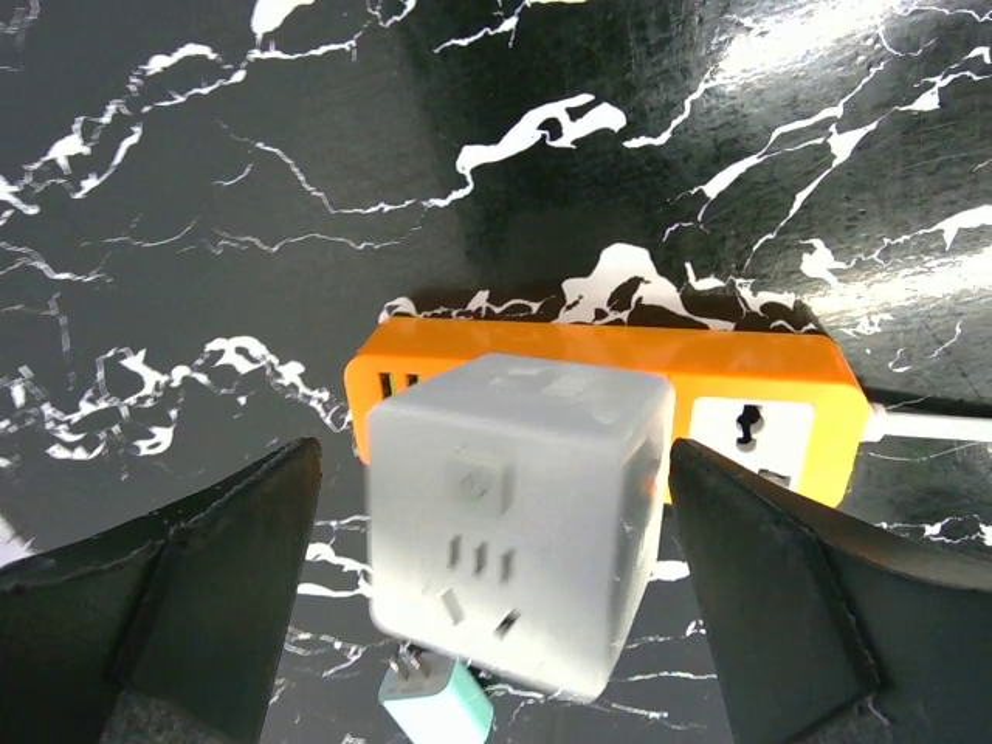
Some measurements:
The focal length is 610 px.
From the wrist camera view, how far is the orange power strip from the fingertips?
Answer: 3.6in
How far is the fingertip position from the plug at column 431, row 696?
Answer: 7.6in
